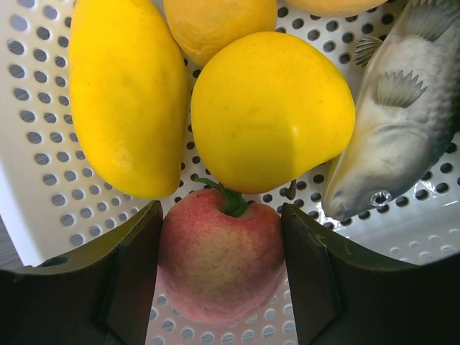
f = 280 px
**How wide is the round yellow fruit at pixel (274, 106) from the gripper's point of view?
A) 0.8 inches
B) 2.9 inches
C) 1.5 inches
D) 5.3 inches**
B

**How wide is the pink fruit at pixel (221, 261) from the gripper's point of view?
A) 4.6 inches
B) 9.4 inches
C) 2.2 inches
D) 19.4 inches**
C

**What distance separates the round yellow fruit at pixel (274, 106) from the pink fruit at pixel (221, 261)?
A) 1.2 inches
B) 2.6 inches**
B

